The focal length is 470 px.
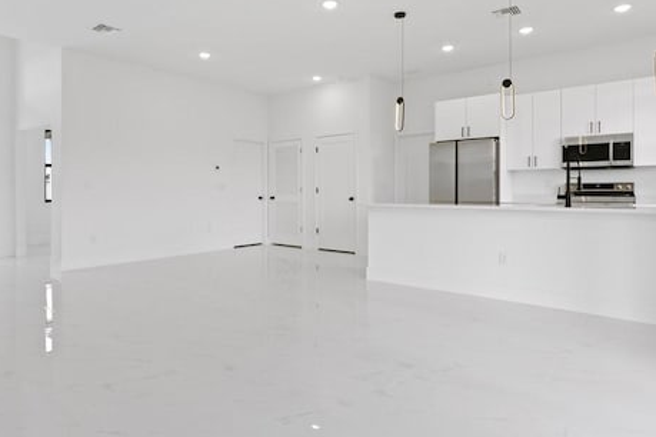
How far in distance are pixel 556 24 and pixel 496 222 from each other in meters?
2.43

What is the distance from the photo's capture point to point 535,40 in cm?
585

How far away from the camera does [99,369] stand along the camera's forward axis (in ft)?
8.78

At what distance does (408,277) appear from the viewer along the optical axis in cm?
533

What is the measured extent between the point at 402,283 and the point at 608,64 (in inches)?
153

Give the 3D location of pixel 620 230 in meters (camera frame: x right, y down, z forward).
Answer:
(2.40, 0.09, 4.07)

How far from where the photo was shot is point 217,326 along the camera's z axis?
140 inches

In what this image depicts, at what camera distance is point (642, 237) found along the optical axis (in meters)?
3.97

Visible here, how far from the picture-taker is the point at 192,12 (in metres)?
4.69

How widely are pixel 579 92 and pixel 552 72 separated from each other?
660 millimetres

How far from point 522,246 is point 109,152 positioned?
211 inches

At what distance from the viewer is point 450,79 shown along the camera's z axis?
7.43 m

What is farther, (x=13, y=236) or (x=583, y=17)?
(x=13, y=236)

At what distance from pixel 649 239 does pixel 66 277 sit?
5.91m

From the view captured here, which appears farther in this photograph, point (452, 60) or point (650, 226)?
point (452, 60)

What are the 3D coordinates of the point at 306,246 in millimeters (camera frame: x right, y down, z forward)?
(-410, 501, 8548)

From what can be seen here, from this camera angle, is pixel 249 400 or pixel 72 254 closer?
pixel 249 400

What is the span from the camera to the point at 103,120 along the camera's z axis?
6237mm

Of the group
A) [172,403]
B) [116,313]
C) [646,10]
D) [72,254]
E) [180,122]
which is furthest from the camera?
[180,122]

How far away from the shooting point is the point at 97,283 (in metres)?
5.10

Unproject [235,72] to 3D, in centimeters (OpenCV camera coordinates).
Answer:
(-147, -231, 715)

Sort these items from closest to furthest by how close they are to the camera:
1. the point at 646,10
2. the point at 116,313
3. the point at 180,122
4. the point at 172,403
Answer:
the point at 172,403
the point at 116,313
the point at 646,10
the point at 180,122

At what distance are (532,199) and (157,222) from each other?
5.49 metres
